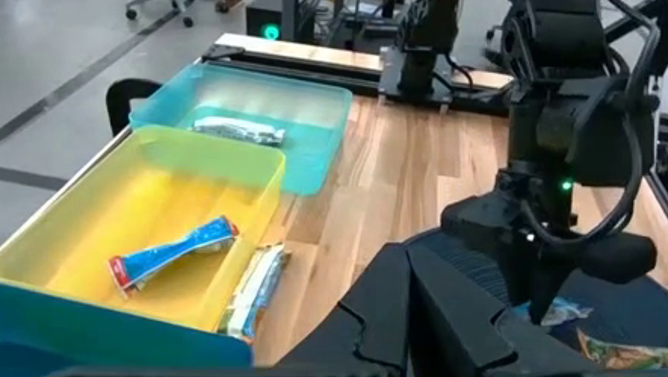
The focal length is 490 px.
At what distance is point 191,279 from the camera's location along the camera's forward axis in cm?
51.1

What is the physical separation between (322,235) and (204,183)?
0.564 feet

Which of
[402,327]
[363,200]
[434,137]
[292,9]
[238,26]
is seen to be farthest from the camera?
[238,26]

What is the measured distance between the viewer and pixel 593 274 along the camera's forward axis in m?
0.352

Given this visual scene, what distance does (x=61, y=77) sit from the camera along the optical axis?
2.452 meters

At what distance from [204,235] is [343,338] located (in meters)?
0.485

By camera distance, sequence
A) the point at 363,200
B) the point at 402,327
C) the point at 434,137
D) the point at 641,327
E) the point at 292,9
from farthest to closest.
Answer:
1. the point at 292,9
2. the point at 434,137
3. the point at 363,200
4. the point at 641,327
5. the point at 402,327

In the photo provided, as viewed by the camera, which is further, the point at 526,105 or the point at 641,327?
the point at 641,327

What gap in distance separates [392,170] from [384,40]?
182.4 centimetres

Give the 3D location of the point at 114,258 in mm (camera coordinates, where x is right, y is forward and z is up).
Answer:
(-213, 490, -68)

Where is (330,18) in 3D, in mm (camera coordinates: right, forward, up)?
(-17, 2545, 881)

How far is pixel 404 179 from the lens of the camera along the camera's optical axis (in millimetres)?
669

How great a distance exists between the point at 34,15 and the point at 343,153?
3118 mm

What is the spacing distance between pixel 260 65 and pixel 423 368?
0.845 m

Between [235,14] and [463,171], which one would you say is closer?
[463,171]

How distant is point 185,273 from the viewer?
516 mm

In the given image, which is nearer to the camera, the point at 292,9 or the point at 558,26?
the point at 558,26

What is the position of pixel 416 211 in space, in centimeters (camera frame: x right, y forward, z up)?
(10.5, 61.7, -2.9)

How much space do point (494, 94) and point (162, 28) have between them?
270.5cm

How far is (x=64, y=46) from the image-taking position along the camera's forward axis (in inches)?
107.45

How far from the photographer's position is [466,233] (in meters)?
0.399

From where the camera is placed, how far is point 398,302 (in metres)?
0.075

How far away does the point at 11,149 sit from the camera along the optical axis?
1.973 metres
